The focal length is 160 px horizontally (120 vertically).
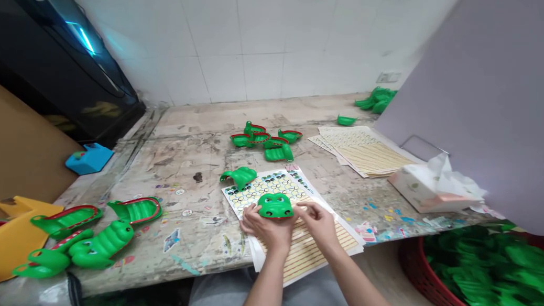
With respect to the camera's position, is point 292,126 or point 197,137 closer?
point 197,137

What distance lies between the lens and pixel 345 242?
34.6cm

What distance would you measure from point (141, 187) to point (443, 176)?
802mm

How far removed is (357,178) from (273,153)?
0.29 m

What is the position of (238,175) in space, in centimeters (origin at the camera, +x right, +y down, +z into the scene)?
(-9.8, 8.6, 45.7)

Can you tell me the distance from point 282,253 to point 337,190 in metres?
0.28

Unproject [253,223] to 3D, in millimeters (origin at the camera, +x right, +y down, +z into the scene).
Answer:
(-41, 206, 341)

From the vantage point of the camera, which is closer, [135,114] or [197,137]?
[197,137]

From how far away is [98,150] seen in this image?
562 millimetres

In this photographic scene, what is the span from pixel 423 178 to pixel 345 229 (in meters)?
0.27

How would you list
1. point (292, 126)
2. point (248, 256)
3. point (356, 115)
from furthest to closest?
point (356, 115)
point (292, 126)
point (248, 256)

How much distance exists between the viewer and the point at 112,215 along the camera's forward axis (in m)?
0.39

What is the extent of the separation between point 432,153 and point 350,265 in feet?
1.92

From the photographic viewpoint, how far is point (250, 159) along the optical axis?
0.61 metres

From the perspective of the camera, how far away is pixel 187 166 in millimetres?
573

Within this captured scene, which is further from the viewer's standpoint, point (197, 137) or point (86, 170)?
point (197, 137)

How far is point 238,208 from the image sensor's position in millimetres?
411

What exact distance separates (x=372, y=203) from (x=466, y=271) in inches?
30.57

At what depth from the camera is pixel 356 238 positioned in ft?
1.17

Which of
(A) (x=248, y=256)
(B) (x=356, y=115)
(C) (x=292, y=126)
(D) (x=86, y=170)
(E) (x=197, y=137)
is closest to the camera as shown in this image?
(A) (x=248, y=256)

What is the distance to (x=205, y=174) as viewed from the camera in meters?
0.54

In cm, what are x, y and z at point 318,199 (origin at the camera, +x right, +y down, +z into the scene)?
(12.6, 17.1, 45.0)

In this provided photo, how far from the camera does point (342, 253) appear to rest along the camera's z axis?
26.7 centimetres
